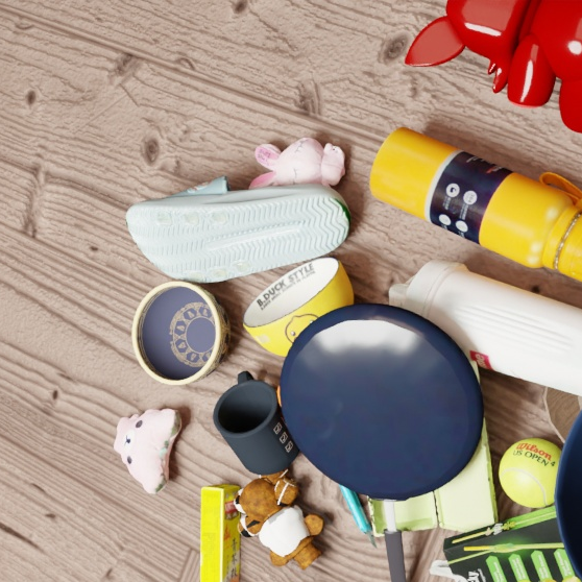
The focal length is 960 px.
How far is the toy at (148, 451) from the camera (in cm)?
109.9
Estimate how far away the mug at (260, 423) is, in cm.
101.7
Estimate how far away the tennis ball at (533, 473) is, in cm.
90.6
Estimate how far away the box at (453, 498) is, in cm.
92.9
